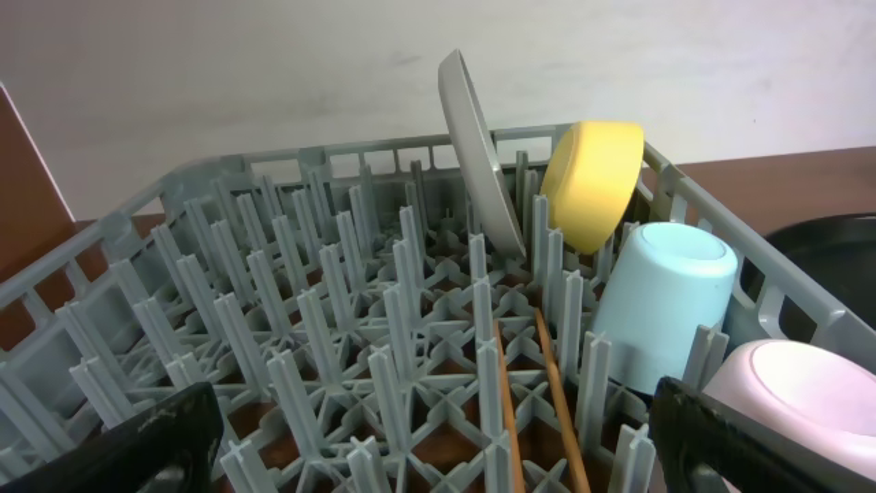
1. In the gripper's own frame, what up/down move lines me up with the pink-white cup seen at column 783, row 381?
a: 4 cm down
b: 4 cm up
a
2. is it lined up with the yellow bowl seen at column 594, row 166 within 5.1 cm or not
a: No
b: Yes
a
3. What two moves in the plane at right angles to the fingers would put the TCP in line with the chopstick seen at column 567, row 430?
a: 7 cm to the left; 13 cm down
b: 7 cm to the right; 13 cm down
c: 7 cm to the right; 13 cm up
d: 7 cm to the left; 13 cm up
b
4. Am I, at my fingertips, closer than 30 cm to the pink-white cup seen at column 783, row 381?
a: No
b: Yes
b
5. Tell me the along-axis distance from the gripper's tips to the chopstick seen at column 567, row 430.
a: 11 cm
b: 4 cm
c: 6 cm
a
